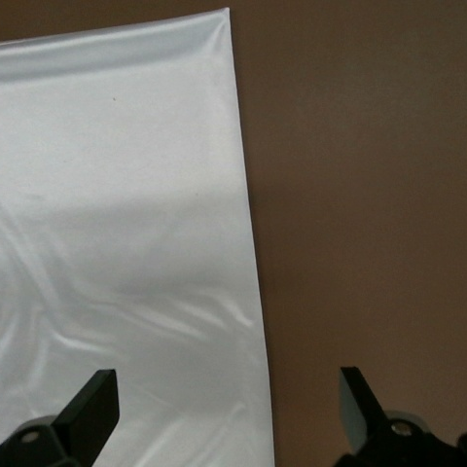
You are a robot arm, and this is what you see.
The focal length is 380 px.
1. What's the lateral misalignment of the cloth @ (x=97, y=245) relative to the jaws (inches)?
left by 7.5
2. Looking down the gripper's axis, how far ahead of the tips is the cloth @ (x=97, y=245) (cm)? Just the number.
33.2
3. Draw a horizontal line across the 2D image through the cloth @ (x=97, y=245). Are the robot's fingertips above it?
no
